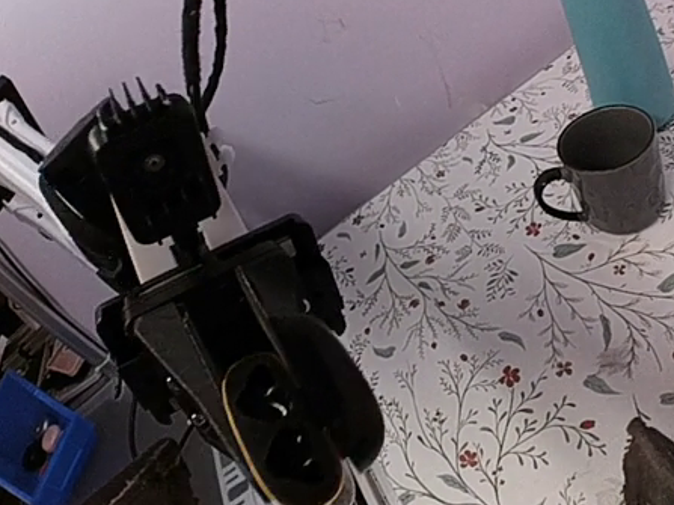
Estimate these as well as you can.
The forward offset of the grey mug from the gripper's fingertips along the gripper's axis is 37.1 cm.
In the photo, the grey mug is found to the right of the gripper.
